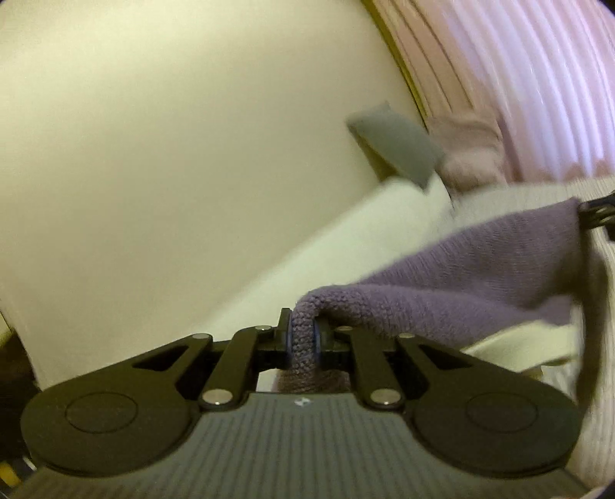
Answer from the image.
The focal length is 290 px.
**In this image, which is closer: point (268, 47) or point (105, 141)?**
Checking point (268, 47) against point (105, 141), the one with less depth is point (105, 141).

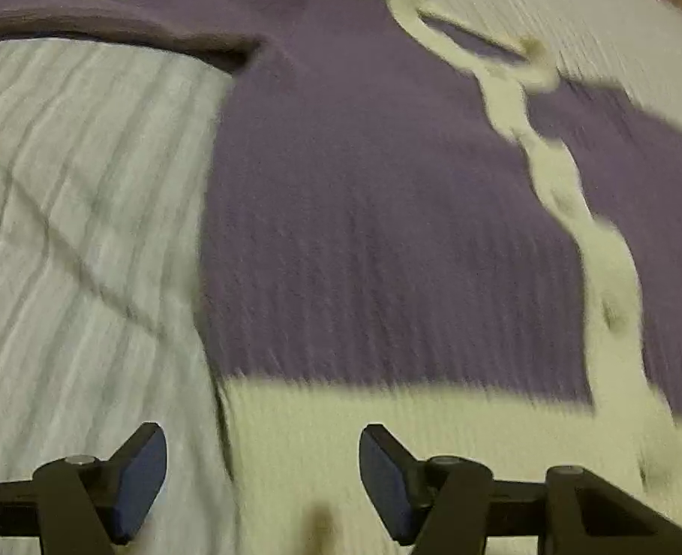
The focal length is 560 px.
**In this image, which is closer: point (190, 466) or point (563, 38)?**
Checking point (190, 466) against point (563, 38), the one with less depth is point (190, 466).

